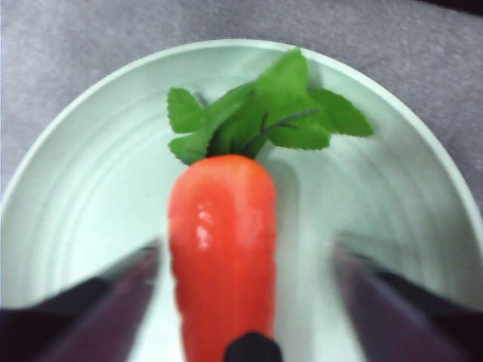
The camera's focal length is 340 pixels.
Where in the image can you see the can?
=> This photo doesn't show any can.
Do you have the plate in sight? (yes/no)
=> Yes
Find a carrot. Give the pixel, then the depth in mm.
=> x=223, y=242, 114 millimeters
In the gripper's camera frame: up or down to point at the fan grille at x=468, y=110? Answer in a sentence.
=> No fan grille in view, so I can't say.
